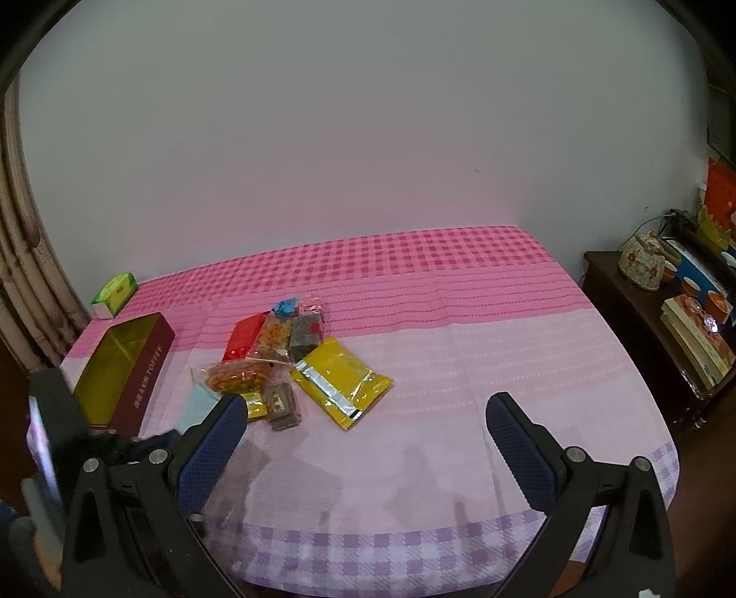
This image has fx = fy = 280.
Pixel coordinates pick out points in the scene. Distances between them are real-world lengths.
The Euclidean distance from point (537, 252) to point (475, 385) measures thirty-four centimetres.
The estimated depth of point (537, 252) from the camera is forty-six centimetres.
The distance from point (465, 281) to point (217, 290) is forty-six centimetres.
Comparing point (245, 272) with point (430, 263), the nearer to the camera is point (430, 263).
